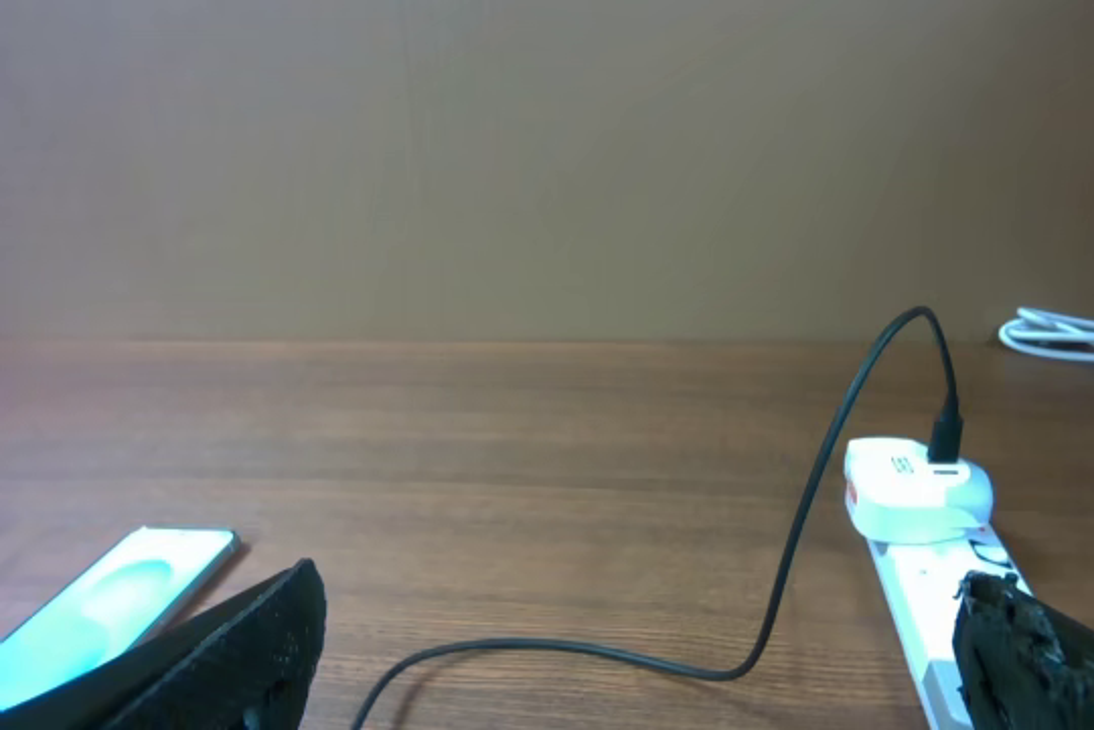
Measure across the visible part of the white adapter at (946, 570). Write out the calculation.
Real size ≈ 6.6 cm
Edge pixels: (886, 593), (1003, 549)
Size in the image = √((1003 − 886)² + (593 − 549)²) = 125 px
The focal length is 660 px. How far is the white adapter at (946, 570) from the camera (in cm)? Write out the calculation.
Distance from the camera = focal length × real size / size in the image = 660 × 6.6 / 125 = 34.8 cm
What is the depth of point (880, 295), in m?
0.63
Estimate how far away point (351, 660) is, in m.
0.31
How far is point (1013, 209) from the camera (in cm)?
58.6
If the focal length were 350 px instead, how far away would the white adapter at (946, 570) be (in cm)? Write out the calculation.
Distance from the camera = focal length × real size / size in the image = 350 × 6.6 / 125 = 18.5 cm
